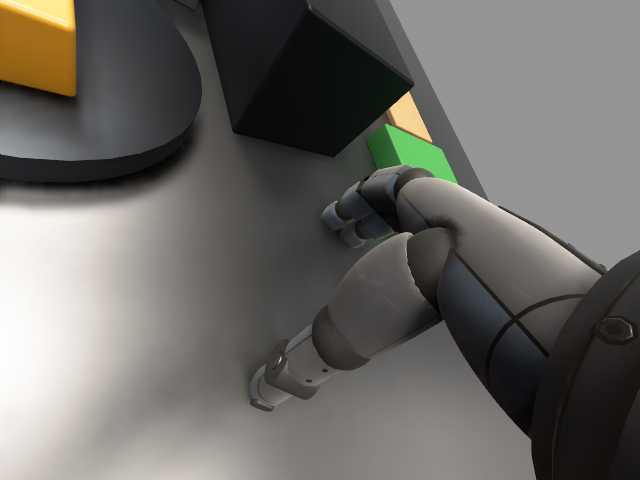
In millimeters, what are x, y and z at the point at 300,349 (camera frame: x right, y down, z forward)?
(-7, 39, 95)

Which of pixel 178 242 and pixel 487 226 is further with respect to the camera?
pixel 178 242

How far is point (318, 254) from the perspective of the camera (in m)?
0.171

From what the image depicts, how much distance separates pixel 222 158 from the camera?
0.499ft

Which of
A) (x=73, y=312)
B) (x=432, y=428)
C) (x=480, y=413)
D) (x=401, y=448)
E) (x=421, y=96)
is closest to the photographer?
(x=73, y=312)

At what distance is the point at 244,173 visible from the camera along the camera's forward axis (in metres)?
0.158

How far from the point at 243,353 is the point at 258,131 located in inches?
5.05

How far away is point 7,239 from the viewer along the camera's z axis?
3.38 inches

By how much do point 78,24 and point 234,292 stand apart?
0.126 m

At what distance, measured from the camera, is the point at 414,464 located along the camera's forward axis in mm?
155

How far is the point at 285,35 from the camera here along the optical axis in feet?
0.396

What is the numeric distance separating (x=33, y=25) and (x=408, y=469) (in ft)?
0.790

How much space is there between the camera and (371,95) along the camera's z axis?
6.55 inches

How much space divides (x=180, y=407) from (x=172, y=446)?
0.037 ft

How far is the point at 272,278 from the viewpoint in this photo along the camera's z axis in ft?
0.468

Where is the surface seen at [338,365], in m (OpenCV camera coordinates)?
(0.006, 0.040, 0.085)

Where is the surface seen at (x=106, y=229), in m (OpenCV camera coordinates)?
(-0.083, -0.004, 0.104)

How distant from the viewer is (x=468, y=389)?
0.220 m

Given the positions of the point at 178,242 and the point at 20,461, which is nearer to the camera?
the point at 20,461

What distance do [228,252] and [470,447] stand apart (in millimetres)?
219

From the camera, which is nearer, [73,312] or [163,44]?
[73,312]

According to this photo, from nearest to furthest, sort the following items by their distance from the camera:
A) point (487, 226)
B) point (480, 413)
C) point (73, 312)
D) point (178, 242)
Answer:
point (487, 226), point (73, 312), point (178, 242), point (480, 413)

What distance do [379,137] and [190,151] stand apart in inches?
7.19
